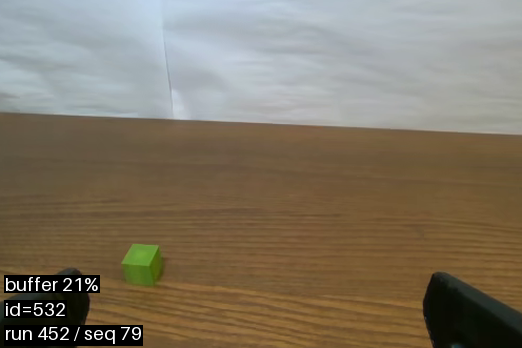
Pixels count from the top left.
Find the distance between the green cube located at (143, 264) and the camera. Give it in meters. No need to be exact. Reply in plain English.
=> From the look of it, the green cube located at (143, 264) is 0.31 m from the camera.
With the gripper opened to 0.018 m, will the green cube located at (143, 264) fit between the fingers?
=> No.
